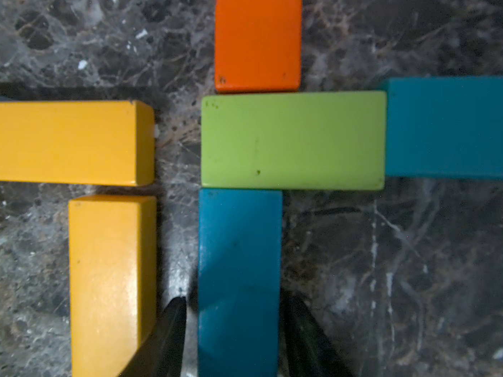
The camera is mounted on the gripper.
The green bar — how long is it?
0.060 metres
